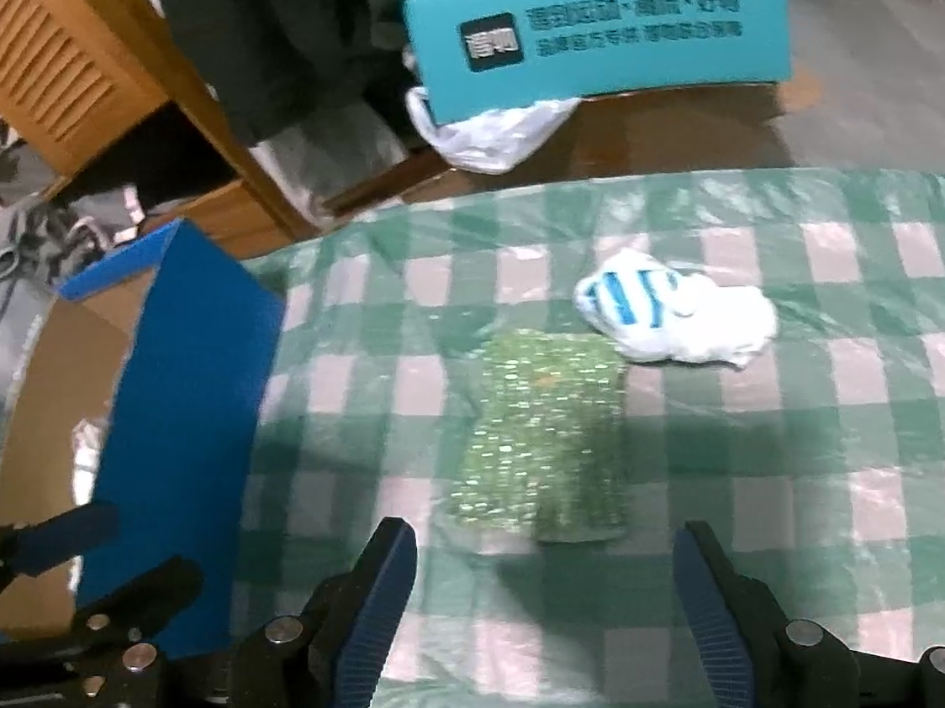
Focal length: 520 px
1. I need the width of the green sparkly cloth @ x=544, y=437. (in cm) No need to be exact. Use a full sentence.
The physical width of the green sparkly cloth @ x=544, y=437 comes out to 8 centimeters.
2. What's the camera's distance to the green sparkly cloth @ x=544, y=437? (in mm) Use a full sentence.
The z-distance from the camera to the green sparkly cloth @ x=544, y=437 is 247 millimeters.
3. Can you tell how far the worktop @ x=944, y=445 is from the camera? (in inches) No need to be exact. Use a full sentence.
The z-distance from the camera to the worktop @ x=944, y=445 is 8 inches.
